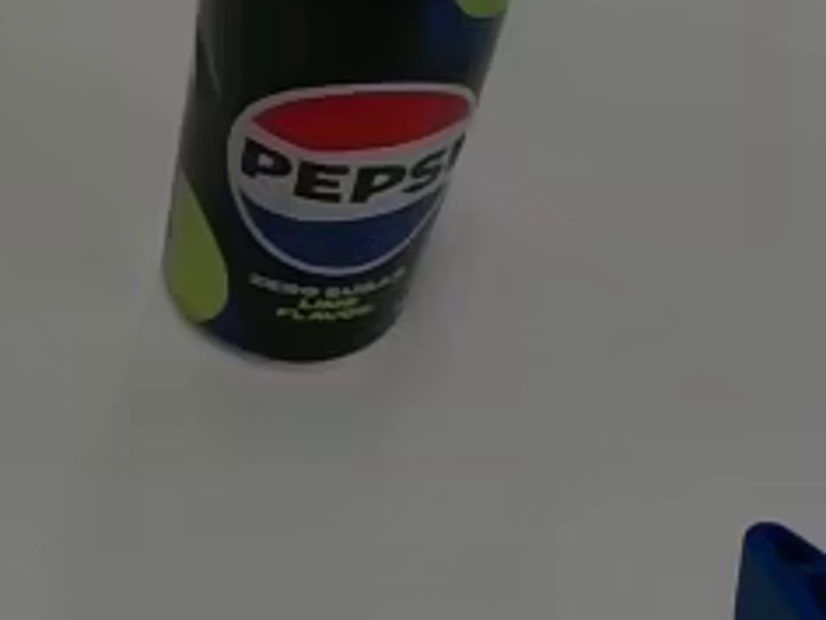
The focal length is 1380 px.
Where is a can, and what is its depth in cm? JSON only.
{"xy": [348, 71], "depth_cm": 21.9}
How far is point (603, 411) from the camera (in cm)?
27.9
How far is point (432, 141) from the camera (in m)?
0.236
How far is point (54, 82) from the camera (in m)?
0.327
